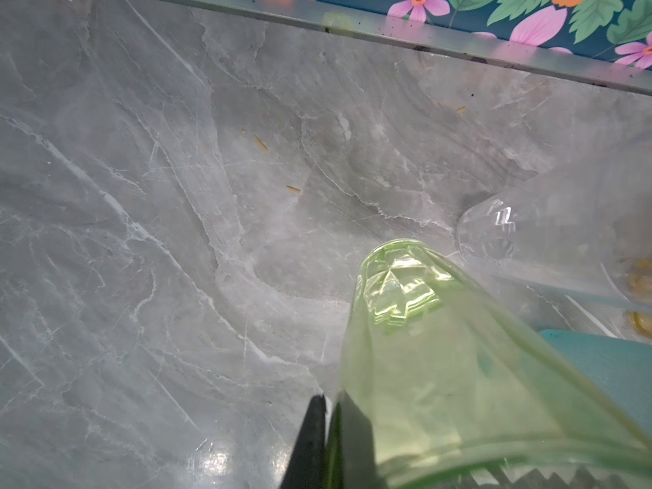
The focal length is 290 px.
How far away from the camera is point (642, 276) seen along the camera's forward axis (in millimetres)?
131

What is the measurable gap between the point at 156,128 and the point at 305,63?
138mm

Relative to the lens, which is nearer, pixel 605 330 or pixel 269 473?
pixel 269 473

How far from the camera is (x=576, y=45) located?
0.953ft

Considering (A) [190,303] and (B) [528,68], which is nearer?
(A) [190,303]

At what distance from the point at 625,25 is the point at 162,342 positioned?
0.496m

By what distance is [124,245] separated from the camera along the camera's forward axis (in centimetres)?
24.6

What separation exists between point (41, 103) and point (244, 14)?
0.180 m

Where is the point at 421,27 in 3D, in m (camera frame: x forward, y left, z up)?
(0.287, -0.096, 0.202)

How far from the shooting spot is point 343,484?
0.066 m

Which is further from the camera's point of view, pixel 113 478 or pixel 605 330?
pixel 605 330

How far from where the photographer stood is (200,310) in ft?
0.820

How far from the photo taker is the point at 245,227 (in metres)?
0.254

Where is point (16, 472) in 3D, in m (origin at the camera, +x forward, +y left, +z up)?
(0.237, 0.246, -0.171)

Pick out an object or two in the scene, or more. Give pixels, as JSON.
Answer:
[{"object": "green glass", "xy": [453, 379]}, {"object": "clear glass", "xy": [610, 228]}]

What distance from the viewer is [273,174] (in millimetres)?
257

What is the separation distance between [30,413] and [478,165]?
431 mm

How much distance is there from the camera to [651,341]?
278 millimetres
